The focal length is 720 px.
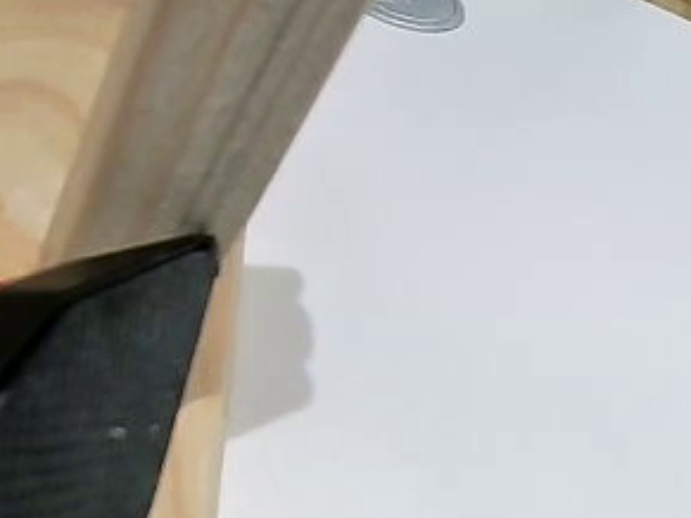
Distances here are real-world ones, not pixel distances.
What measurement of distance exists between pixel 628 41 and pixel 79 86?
0.846 ft

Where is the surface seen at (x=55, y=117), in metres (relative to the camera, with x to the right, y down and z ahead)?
(-0.063, -0.032, 0.174)

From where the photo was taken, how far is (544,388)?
0.178 m

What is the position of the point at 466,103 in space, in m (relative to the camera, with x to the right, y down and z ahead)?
(0.044, -0.057, 0.259)

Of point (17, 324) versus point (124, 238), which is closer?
point (17, 324)

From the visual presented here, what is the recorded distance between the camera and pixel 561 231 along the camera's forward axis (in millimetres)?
220

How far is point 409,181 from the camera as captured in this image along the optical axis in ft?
0.726

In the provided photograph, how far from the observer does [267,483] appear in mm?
149

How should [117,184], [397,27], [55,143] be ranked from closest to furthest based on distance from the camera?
[117,184] < [55,143] < [397,27]

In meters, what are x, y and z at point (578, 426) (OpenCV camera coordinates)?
(0.057, 0.041, 0.172)

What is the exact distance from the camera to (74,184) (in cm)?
10.7

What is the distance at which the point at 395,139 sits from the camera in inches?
9.22

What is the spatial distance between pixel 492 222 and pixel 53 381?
163mm

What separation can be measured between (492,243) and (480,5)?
6.13 inches

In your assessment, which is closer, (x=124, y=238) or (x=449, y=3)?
(x=124, y=238)

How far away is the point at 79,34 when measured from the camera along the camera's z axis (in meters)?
0.197

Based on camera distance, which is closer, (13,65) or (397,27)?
(13,65)

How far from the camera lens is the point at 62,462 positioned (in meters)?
0.074

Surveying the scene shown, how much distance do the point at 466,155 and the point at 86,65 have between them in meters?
0.114

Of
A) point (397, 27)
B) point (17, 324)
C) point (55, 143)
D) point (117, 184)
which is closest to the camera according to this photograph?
point (17, 324)

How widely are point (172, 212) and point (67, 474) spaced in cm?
3.9

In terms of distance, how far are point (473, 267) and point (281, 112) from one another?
0.391 ft

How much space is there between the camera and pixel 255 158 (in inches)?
3.85
